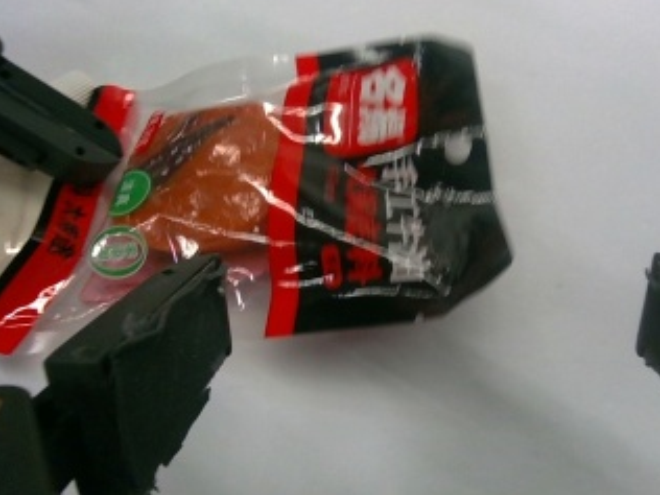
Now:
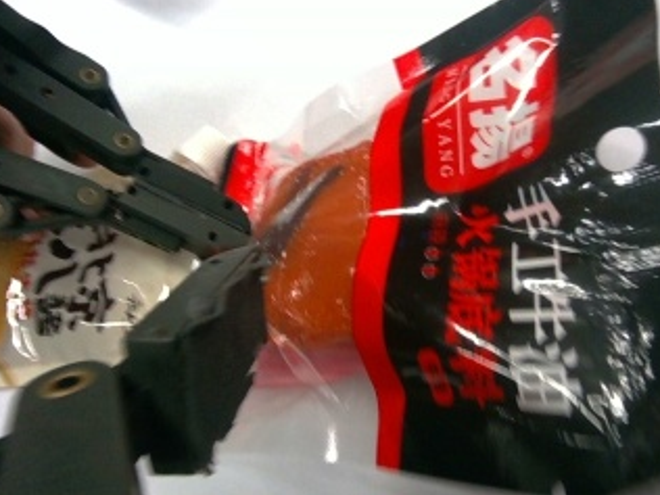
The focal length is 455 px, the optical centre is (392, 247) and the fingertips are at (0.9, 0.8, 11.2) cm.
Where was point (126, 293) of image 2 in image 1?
out of view
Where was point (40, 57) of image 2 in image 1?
out of view
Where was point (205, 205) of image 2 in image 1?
[73, 120]
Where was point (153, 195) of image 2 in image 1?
[13, 99]
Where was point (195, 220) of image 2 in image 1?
[60, 132]
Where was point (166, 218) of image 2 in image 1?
[26, 123]
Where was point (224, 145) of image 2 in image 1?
[90, 87]
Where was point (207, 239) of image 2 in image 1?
[74, 153]
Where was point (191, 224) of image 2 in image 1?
[55, 135]
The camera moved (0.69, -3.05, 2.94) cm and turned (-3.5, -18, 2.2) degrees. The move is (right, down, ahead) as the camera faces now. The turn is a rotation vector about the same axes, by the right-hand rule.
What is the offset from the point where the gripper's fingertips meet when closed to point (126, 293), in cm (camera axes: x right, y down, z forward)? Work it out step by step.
Same point in image 1: out of view, so can't triangulate
Depth ~ 15.7 cm
Right of the camera = (x - centre x) * depth / focal length = (126 - 392) * 15.7 / 455 = -9.2 cm
Down from the camera = (y - centre y) * depth / focal length = (293 - 247) * 15.7 / 455 = 1.6 cm
From the fingertips = (right, down, depth) - fingertips = (-9.2, 1.6, 15.7) - (0.9, 0.8, 11.2) = (-10.1, 0.8, 4.5) cm
Is that point where the fingertips would close? no
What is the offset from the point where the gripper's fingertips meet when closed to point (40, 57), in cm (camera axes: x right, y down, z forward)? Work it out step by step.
Same point in image 1: out of view, so can't triangulate
Depth ~ 13.1 cm
Right of the camera ~ -10.3 cm
Down from the camera ~ -5.5 cm
From the fingertips = (right, down, depth) - fingertips = (-10.3, -5.5, 13.1) - (0.9, 0.8, 11.2) = (-11.2, -6.3, 1.9) cm
Is that point where the fingertips would close? no
